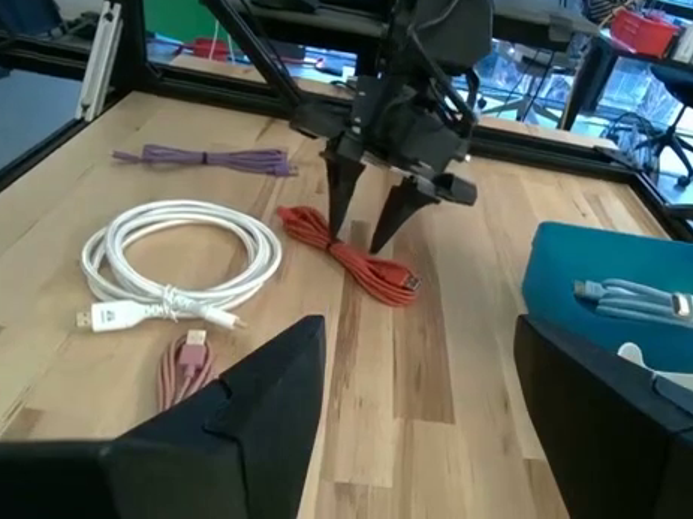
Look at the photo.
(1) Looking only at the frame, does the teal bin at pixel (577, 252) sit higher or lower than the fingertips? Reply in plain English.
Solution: The teal bin at pixel (577, 252) is higher in the frame.
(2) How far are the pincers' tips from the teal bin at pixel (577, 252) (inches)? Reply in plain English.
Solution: Right now, the teal bin at pixel (577, 252) is 15.1 inches from the gripper tips.
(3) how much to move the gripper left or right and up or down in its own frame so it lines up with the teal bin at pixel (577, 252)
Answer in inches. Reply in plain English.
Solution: Aligning the claw with the teal bin at pixel (577, 252) in the gripper's own frame takes 6.7 inches right and 4.1 inches down.
